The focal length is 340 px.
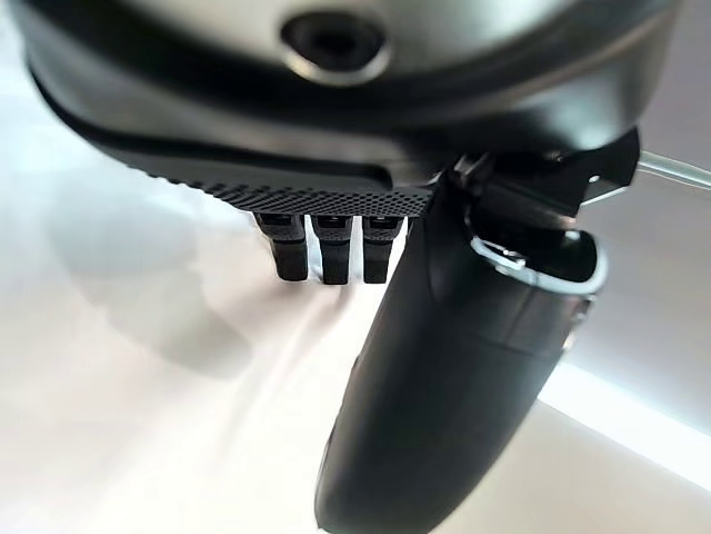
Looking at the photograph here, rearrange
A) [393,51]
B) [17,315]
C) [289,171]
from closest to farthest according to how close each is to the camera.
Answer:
[393,51] → [289,171] → [17,315]

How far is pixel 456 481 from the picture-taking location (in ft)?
0.258

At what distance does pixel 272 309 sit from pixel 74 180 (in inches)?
3.88

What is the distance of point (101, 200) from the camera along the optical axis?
140 mm

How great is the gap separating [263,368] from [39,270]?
0.322ft

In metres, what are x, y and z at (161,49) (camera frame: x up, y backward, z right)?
(0.029, -0.042, -0.026)

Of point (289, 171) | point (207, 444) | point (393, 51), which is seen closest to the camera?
point (393, 51)

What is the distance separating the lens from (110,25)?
0.134 feet

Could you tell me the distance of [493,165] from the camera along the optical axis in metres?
0.064

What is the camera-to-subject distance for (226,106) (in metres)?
0.048

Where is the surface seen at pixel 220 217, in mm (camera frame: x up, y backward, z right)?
(30, -163, -73)

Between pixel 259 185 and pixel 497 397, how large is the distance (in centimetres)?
6.5

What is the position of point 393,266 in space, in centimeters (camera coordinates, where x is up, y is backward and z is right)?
(0.7, -16.5, 1.1)

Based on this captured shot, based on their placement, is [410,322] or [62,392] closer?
[410,322]

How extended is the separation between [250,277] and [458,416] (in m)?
0.133

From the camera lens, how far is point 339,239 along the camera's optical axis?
0.528 feet

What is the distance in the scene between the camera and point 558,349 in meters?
0.064

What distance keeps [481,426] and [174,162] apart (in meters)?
0.078

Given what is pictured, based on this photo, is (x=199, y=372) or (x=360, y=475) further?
(x=199, y=372)

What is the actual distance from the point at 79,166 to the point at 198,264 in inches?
2.40

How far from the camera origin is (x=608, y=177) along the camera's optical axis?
63mm

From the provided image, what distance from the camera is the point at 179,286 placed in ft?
0.490

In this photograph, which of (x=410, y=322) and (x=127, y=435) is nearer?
(x=410, y=322)
